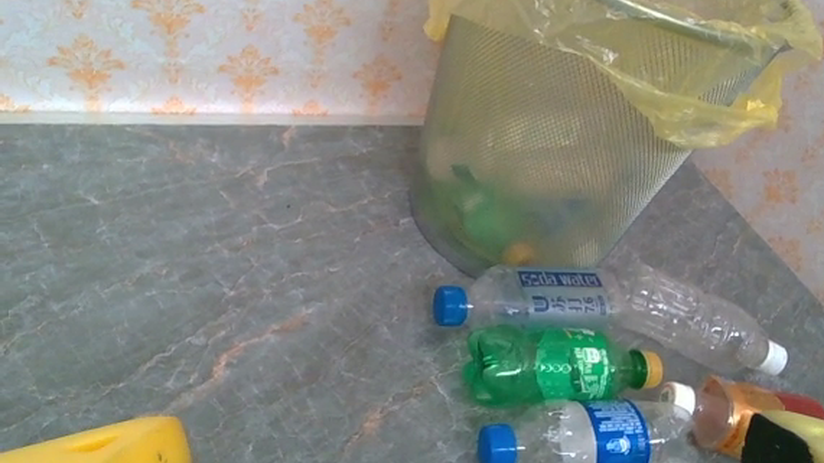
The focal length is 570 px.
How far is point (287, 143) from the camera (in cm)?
58.2
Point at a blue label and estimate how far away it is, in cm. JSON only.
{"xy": [624, 444], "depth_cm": 38.3}
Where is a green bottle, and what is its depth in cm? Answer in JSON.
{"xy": [517, 368], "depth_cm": 40.9}
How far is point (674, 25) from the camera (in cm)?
32.0
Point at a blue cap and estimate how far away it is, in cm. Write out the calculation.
Position in the image: (495, 437)
Edge pixels: (478, 447), (515, 447)
Apparent size = 515 - 478 = 37 px
Physical size ≈ 2.6 cm
Depth = focal length * physical size / apparent size = 570 * 2.6 / 37 = 40.1 cm
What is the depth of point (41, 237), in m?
0.42
